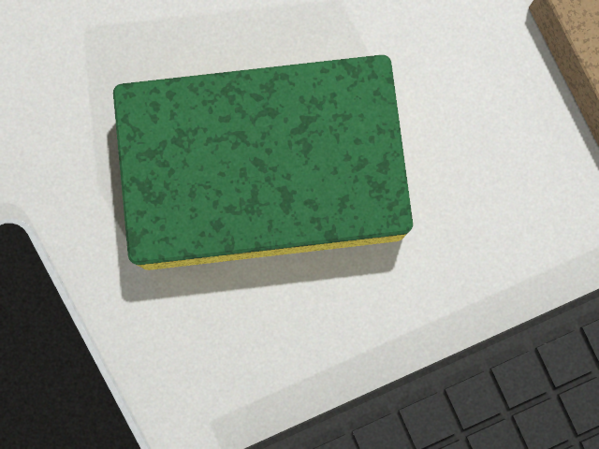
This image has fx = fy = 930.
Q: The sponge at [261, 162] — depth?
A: The z-distance from the camera to the sponge at [261, 162] is 34.4 centimetres.
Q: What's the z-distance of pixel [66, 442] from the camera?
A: The range from the camera to pixel [66, 442] is 35.1 centimetres.
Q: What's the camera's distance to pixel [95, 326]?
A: Along the camera's viewing axis, pixel [95, 326] is 36.5 centimetres out.
